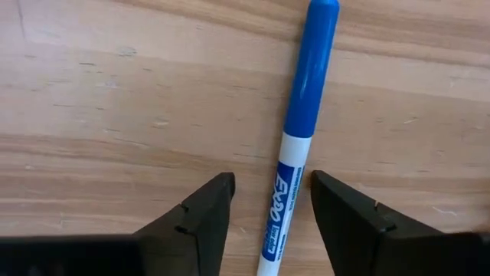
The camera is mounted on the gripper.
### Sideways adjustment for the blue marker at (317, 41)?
Measured sideways from the fingers, the position of the blue marker at (317, 41) is 1.3 centimetres to the right.

